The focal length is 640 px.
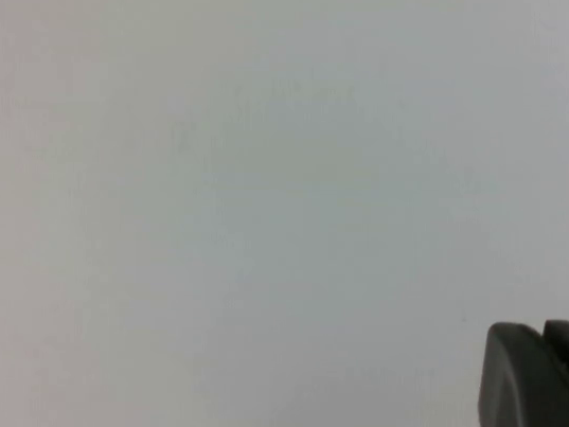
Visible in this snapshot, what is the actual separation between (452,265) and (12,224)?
0.377 m

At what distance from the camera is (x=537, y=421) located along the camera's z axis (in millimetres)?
80

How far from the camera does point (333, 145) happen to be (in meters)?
0.541

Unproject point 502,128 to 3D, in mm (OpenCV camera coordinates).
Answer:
(184, -72, 544)

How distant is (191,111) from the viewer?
537 millimetres

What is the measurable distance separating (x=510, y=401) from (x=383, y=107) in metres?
0.460

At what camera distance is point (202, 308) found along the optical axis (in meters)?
0.553

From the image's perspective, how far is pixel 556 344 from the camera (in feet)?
0.328

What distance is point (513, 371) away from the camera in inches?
3.69

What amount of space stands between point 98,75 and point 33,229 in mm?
141

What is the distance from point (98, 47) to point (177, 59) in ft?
0.217

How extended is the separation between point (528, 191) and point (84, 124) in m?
0.379

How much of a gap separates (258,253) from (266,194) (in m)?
0.052

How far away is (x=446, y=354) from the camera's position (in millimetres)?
559

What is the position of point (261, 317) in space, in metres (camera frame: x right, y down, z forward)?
(-0.020, 0.090, 0.554)

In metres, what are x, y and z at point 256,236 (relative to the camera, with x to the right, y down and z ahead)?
(-0.024, 0.020, 0.548)

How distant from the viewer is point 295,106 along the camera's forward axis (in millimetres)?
538

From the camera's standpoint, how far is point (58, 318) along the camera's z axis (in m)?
0.551
